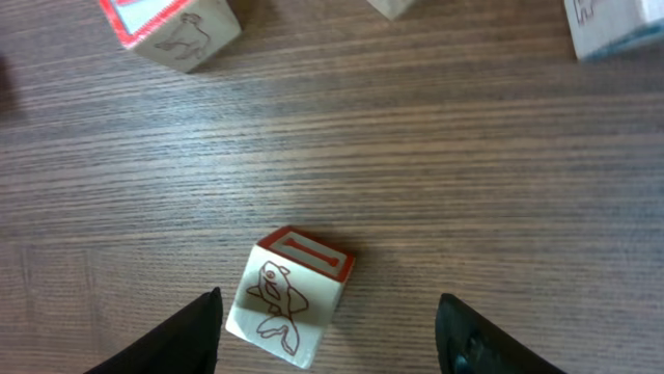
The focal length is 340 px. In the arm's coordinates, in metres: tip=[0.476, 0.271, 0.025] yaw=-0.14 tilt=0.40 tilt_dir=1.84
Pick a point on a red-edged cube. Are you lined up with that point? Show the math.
Red-edged cube: at (296, 296)
Spot straight below the gripper: (329, 307)
Error right in the picture ≈ -0.009 m
Error up in the picture ≈ 0.003 m
Picture right, in the arm's axes = (cos(yaw), sin(yaw)) = (cos(-0.14), sin(-0.14)) = (0.990, -0.140)
Picture up, in the arm's axes = (-sin(yaw), cos(yaw)) = (0.140, 0.990)
Move = error right × picture right + error up × picture up = -0.009 × (0.990, -0.140) + 0.003 × (0.140, 0.990) = (-0.008, 0.004) m
Target = tip + move = (0.476, 0.271) + (-0.008, 0.004) = (0.468, 0.275) m
Distance to move = √((-0.008)² + 0.004²) = 0.009 m
Lined up (within 0.02 m)? 0.009 < 0.02, so yes
